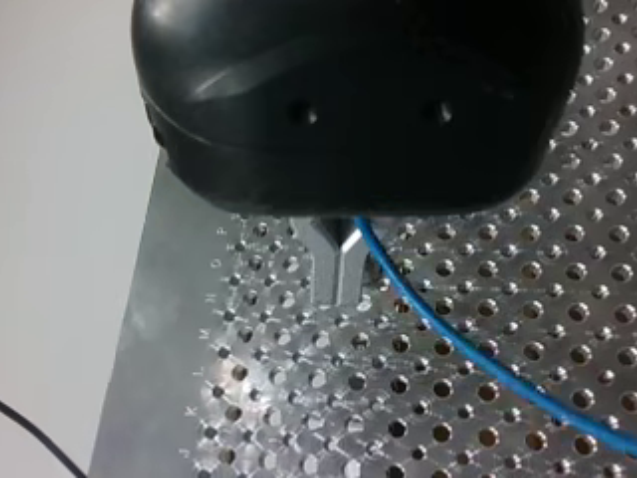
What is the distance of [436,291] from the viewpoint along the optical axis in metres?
0.305

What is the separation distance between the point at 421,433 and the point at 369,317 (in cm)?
6.0

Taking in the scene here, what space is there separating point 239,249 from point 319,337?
0.068 meters

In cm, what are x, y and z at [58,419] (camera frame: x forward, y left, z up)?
(32.3, 14.2, -9.9)

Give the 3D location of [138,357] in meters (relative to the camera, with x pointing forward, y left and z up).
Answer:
(0.321, 0.097, -0.064)

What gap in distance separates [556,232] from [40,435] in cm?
29.0

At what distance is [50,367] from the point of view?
1.105ft

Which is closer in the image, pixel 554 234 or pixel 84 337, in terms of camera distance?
pixel 554 234

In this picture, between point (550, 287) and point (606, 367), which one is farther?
point (550, 287)

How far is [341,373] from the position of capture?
0.298 metres

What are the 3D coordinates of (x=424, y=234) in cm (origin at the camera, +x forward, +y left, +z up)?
(31.8, -5.5, 0.3)

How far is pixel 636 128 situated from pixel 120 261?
29.0cm

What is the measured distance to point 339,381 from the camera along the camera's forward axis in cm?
29.6

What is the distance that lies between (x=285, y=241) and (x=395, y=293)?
6.7 centimetres

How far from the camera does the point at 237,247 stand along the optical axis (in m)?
0.336

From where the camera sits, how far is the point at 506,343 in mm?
289

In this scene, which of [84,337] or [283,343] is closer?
[283,343]

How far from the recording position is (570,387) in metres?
0.277

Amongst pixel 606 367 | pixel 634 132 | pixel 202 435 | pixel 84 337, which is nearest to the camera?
pixel 606 367

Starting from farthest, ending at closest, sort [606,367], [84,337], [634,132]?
[84,337], [634,132], [606,367]

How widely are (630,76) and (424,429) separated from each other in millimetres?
213

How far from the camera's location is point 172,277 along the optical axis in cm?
33.6

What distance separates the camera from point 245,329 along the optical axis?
317 millimetres
